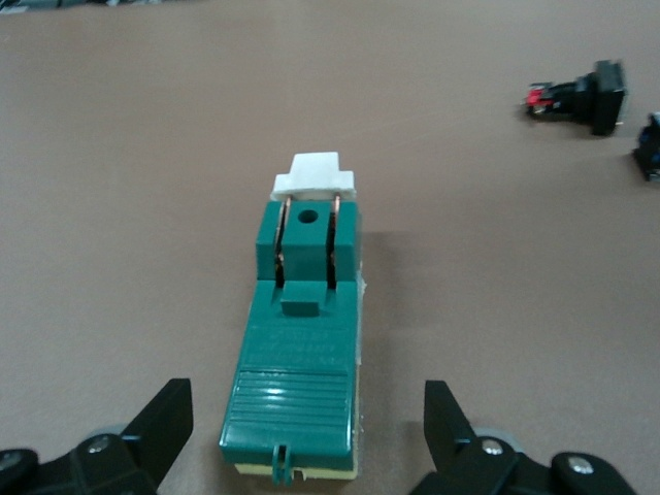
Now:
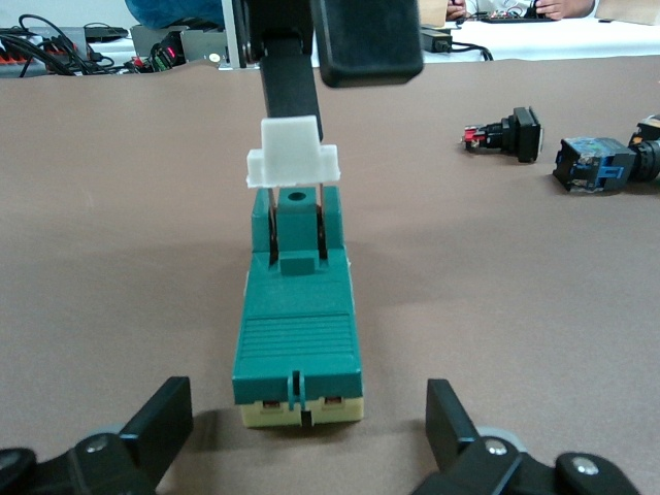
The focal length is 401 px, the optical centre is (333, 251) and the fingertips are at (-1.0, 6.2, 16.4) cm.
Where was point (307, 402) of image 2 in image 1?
[297, 467]
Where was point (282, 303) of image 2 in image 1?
[279, 354]
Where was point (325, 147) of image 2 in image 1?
[343, 173]
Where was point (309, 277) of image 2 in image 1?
[312, 321]
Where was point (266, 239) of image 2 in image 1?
[272, 266]
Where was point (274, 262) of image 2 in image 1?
[279, 291]
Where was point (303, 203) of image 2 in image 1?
[314, 227]
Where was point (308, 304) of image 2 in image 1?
[306, 358]
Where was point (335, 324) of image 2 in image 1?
[331, 387]
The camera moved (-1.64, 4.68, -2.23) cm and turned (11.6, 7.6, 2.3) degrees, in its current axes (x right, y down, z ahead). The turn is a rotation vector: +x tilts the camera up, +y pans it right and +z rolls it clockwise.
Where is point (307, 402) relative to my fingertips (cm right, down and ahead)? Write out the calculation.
In image 1: (297, 467)
Lens distortion: small
Corrected for the turn = (297, 467) rotated by (-11.6, -7.6, -2.3) degrees = (245, 596)
Disparity in y = 596 - 402 = 194 px
Pixels from centre = 596 - 251 = 345 px
Depth = (focal length * move down - pixels from centre * move ahead) / disparity = (401 * 4.68 - 345 * (-2.23)) / 194 = (1876.68 - (-769.35)) / 194 = 2646.03 / 194 = 13.6 cm
Right of the camera = (x - centre x) * depth / focal length = (307 - 333) * 13.6 / 401 = -0.9 cm
Down from the camera = (y - centre y) * depth / focal length = (402 - 251) * 13.6 / 401 = 5.1 cm
Offset = (right, down, depth) - fingertips = (-0.9, 5.1, 13.6) - (-1.0, 6.2, 16.4) = (0.1, -1.1, -2.8) cm
Between the fingers? maybe
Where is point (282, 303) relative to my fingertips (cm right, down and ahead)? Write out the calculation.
In image 1: (279, 354)
Lens distortion: small
Corrected for the turn = (279, 354) rotated by (-11.6, -7.6, -2.3) degrees = (223, 455)
Disparity in y = 455 - 303 = 152 px
Pixels from centre = 455 - 251 = 204 px
Depth = (focal length * move down - pixels from centre * move ahead) / disparity = (401 * 4.68 - 204 * (-2.23)) / 152 = (1876.68 - (-454.92)) / 152 = 2331.6 / 152 = 15.3 cm
Right of the camera = (x - centre x) * depth / focal length = (282 - 333) * 15.3 / 401 = -1.9 cm
Down from the camera = (y - centre y) * depth / focal length = (303 - 251) * 15.3 / 401 = 2.0 cm
Offset = (right, down, depth) - fingertips = (-1.9, 2.0, 15.3) - (-1.0, 6.2, 16.4) = (-0.9, -4.2, -1.1) cm
Between the fingers? no
